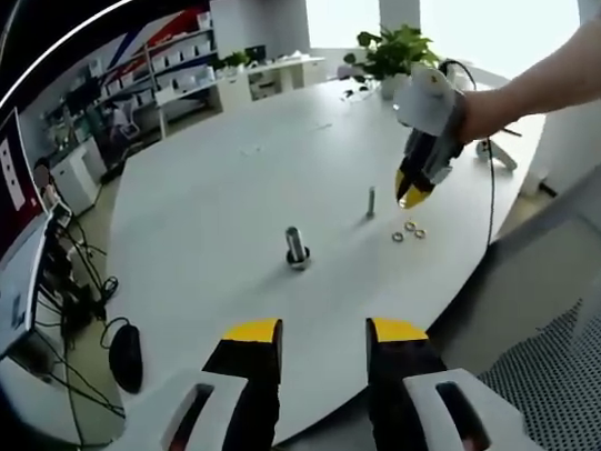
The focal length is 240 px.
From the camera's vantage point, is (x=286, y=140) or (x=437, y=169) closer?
(x=437, y=169)

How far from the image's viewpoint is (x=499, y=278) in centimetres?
24.9

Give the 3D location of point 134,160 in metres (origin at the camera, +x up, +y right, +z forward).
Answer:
(0.275, -0.746, 0.831)

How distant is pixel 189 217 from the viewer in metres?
0.464

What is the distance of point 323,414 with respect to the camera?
0.629ft

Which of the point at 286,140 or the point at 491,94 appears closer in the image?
the point at 491,94

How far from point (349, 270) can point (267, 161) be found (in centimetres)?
37.1

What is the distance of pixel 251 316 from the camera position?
0.961ft

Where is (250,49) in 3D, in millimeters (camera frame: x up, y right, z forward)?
(2740, -858, 2888)

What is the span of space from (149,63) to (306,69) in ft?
10.856

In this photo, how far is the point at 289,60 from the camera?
2.837 metres

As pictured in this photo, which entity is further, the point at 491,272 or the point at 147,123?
the point at 147,123

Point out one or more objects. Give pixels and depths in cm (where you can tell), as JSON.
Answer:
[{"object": "thick threaded stud", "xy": [297, 244], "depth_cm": 30.7}, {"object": "monitor", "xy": [4, 183]}, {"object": "white table", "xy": [228, 189], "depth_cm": 51.2}, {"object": "thinner short stud", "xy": [371, 202], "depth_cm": 36.3}, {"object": "mesh chair", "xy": [571, 378]}, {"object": "potted plant", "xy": [393, 52], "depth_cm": 70.5}]

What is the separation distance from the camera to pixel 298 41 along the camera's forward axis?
3.520 meters

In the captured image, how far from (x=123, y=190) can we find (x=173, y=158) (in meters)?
0.218

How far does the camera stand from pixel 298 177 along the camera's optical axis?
503 millimetres

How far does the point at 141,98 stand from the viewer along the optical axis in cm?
344.7

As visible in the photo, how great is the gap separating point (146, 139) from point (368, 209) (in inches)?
182.58
